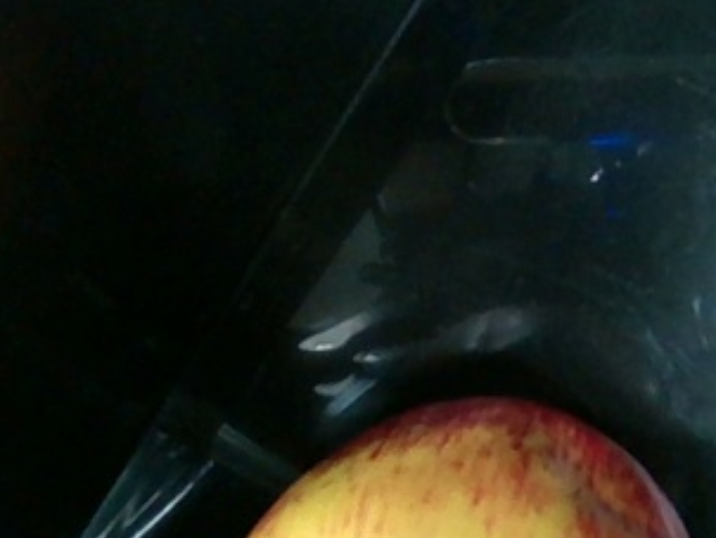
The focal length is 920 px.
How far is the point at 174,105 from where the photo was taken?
0.370 feet

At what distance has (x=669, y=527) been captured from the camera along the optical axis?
0.13 m

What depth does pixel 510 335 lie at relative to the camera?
0.530 feet

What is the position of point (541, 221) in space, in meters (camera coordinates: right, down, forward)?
(0.032, -0.008, 0.156)

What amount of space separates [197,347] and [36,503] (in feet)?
0.12

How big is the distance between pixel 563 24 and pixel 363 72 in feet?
0.11

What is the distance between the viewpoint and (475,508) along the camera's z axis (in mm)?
123

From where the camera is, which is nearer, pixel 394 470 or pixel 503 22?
pixel 394 470

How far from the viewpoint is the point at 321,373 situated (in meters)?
0.17

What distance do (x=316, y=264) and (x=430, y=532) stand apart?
0.204ft

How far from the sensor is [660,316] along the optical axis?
0.15 m

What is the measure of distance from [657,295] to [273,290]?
0.07m

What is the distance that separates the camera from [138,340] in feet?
0.50

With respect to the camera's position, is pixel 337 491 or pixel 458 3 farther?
pixel 458 3

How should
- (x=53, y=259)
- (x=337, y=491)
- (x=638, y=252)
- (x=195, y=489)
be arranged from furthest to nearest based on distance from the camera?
(x=195, y=489), (x=638, y=252), (x=337, y=491), (x=53, y=259)

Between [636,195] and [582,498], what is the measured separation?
0.05 m

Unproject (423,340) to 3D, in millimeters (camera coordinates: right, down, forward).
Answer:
(12, 13, 166)

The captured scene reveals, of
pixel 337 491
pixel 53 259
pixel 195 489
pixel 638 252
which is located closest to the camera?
pixel 53 259

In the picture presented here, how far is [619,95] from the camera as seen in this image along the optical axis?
0.15 meters

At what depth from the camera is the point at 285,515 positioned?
0.448 feet

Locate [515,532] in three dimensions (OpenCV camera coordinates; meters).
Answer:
(0.021, 0.035, 0.120)

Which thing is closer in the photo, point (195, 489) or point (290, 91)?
point (290, 91)

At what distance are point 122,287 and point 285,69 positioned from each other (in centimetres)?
3.8
